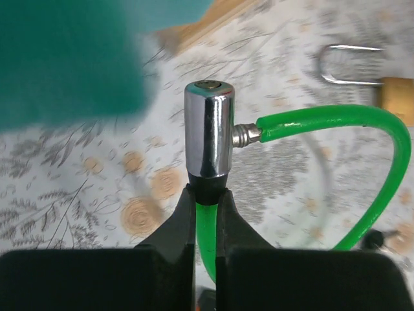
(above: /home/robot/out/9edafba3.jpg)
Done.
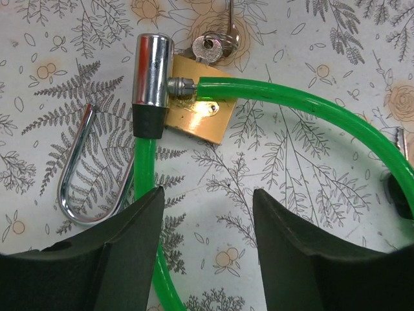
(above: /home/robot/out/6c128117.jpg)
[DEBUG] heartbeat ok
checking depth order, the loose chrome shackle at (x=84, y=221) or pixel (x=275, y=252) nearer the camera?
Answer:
Pixel (x=275, y=252).
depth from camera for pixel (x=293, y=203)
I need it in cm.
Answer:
19.1 cm.
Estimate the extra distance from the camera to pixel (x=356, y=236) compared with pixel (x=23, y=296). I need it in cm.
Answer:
14.6 cm.
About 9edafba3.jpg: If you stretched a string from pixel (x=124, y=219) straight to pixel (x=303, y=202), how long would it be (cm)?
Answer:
19.6 cm.
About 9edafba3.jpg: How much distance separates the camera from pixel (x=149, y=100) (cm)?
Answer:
27.5 cm.
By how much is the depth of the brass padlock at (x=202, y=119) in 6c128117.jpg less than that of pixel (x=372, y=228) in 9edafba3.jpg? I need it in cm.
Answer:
15.9 cm.
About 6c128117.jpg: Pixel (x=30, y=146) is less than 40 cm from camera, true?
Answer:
Yes.
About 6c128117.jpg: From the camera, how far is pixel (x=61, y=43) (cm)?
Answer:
19.3 cm.
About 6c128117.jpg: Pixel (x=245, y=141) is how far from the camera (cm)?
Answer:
19.2 cm.
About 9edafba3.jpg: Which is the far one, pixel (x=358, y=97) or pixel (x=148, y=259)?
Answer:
Pixel (x=358, y=97).
